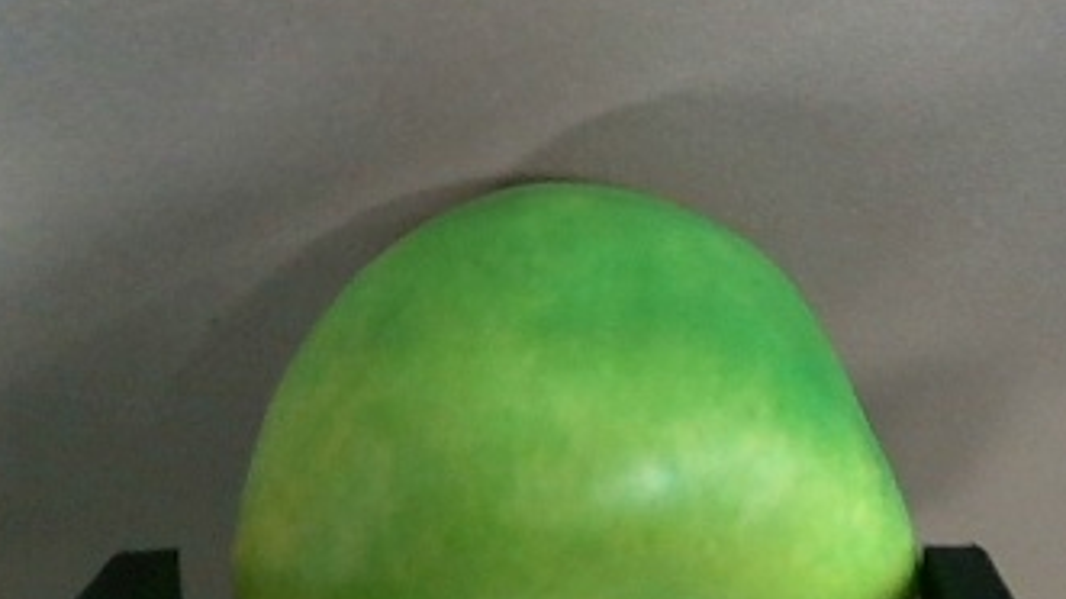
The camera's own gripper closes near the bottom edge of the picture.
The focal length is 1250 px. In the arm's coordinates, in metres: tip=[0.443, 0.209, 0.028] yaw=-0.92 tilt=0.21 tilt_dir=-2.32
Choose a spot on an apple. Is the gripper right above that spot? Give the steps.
Apple: pixel (574, 526)
Spot straight below the gripper: (550, 571)
Offset right in the image ≈ 0.004 m
Offset up in the image ≈ 0.032 m
Image right, in the arm's axes = (cos(yaw), sin(yaw)) = (cos(-0.92), sin(-0.92)) = (0.606, -0.796)
Image up, in the arm's axes = (-sin(yaw), cos(yaw)) = (0.796, 0.606)
Move = offset right × image right + offset up × image up = 0.004 × (0.606, -0.796) + 0.032 × (0.796, 0.606) = (0.028, 0.016) m
Target = tip + move = (0.443, 0.209) + (0.028, 0.016) = (0.471, 0.225) m
Length of the move = √(0.028² + 0.016²) = 0.032 m
Lined up (within 0.02 m)? 0.032 ≥ 0.02, so no
